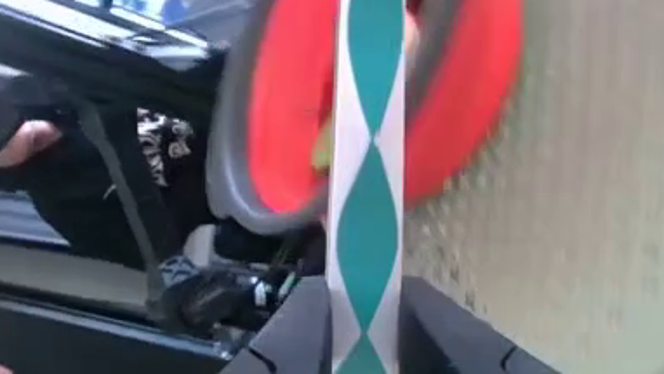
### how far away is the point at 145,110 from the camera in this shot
456 mm.

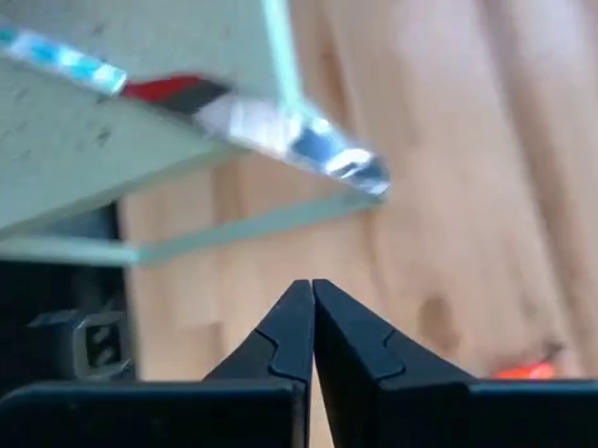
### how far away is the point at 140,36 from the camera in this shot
155 mm.

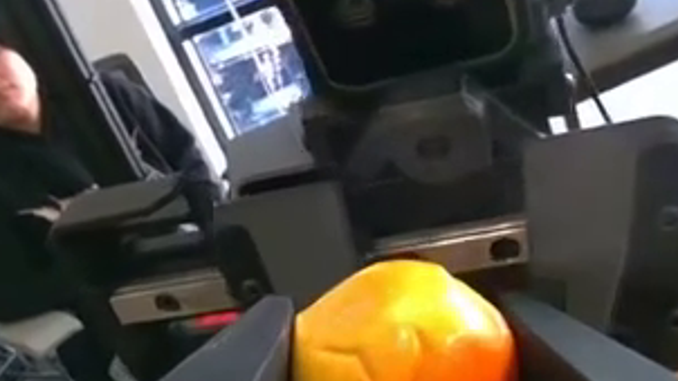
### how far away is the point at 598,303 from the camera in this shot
135 mm.

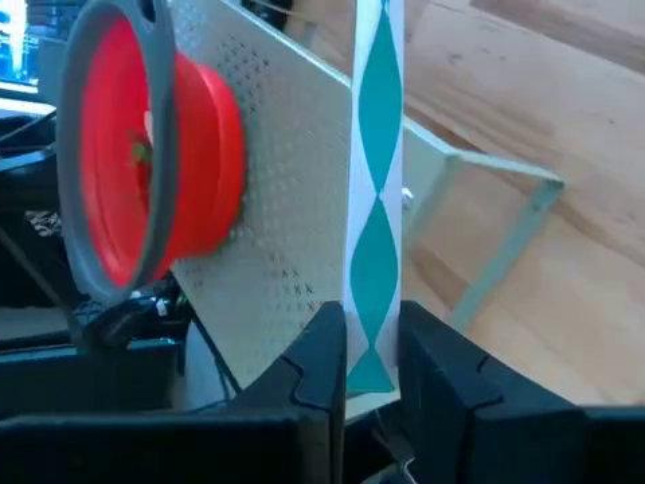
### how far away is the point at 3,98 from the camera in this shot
2832 mm.

